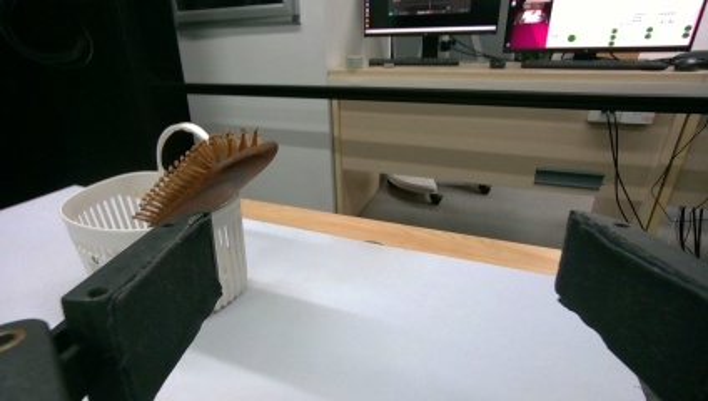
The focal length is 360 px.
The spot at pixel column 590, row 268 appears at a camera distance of 0.08 metres.
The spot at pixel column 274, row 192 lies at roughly 1.74 metres from the camera.
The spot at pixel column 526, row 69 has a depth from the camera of 1.27 metres.
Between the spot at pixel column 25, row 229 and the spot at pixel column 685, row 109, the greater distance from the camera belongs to the spot at pixel column 685, row 109.
